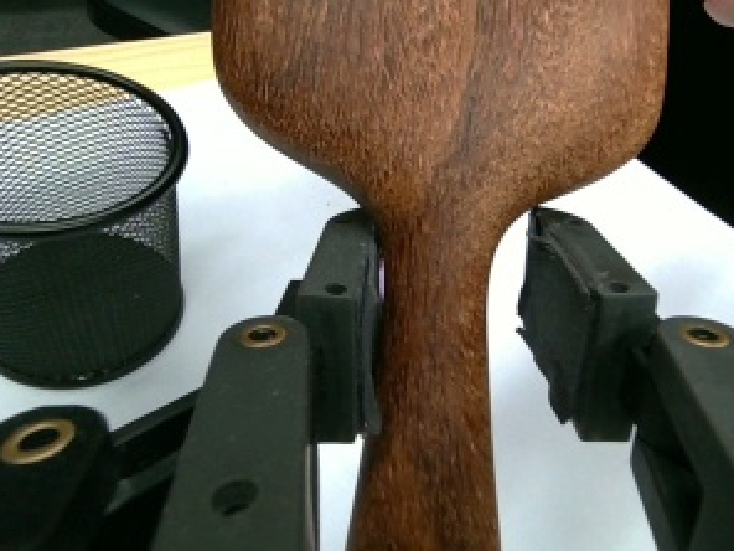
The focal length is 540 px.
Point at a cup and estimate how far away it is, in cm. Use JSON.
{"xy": [40, 147], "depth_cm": 20.7}
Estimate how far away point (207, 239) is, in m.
0.292
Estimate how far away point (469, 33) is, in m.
0.083
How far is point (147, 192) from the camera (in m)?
0.175
